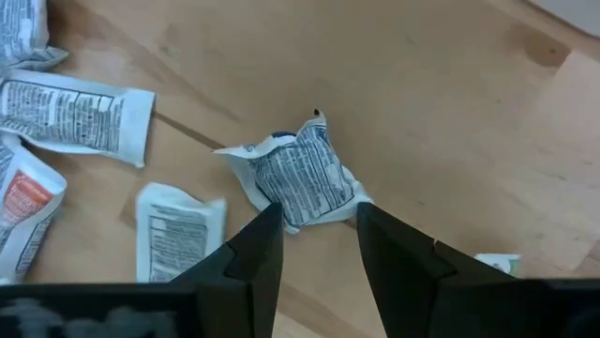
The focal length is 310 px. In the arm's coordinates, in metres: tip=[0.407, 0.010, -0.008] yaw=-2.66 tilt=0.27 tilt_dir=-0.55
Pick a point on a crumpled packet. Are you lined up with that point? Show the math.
Crumpled packet: at (300, 183)
Spot straight below the gripper: (326, 220)
Gap right in the picture ≈ -0.009 m
Gap up in the picture ≈ 0.014 m
Picture right, in the arm's axes = (cos(yaw), sin(yaw)) = (cos(-2.66), sin(-2.66)) = (-0.886, -0.463)
Picture up, in the arm's axes = (-sin(yaw), cos(yaw)) = (0.463, -0.886)
Move = gap right × picture right + gap up × picture up = -0.009 × (-0.886, -0.463) + 0.014 × (0.463, -0.886) = (0.014, -0.008) m
New position = tip + move = (0.407, 0.010) + (0.014, -0.008) = (0.421, 0.002) m
Distance to move = √(0.014² + (-0.008)²) = 0.016 m
Lined up (within 0.02 m)? 0.016 < 0.02, so yes
